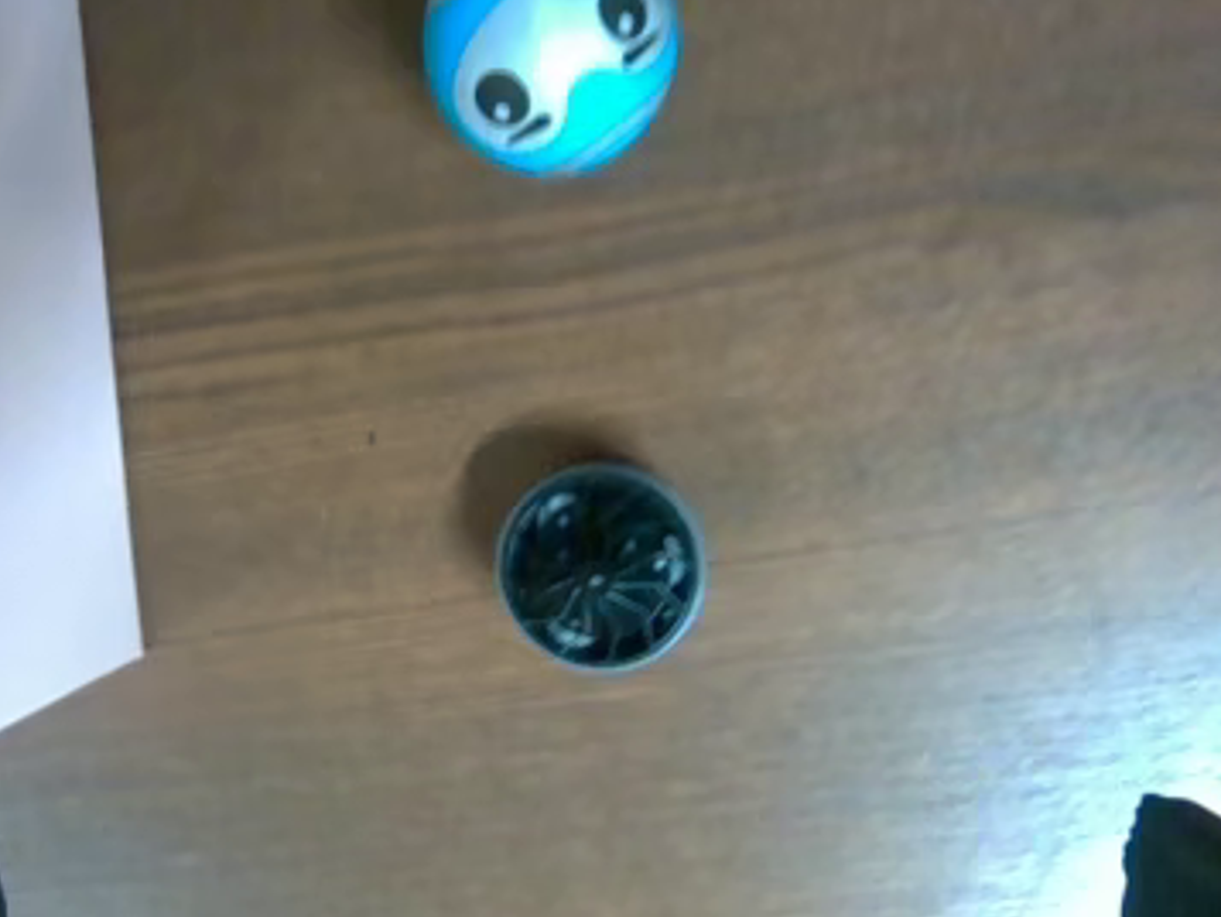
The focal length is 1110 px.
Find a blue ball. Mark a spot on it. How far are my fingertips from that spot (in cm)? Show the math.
Where the fingertips would meet: at (528, 869), depth ≈ 9.5 cm
Blue ball: at (552, 8), depth ≈ 23.5 cm
Forward = object depth - fingertip depth = 23.5 - 9.5 = 14.0 cm
Right of the fingertips ≈ 0.5 cm
Down from the fingertips ≈ -13.1 cm
Straight-line distance = √(forward² + right² + down²) = √(14.0² + 0.5² + (-13.1)²) = 19.2 cm
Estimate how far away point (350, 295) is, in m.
0.306
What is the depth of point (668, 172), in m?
0.293
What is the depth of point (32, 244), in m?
0.278
